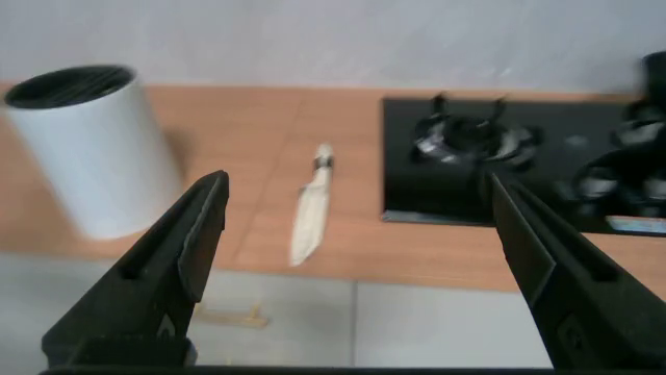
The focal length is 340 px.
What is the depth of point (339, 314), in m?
0.39
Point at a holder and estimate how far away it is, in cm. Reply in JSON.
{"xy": [94, 145], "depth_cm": 40.0}
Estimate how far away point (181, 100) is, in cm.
80.8
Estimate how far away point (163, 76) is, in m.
0.92
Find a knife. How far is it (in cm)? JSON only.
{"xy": [311, 205], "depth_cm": 49.2}
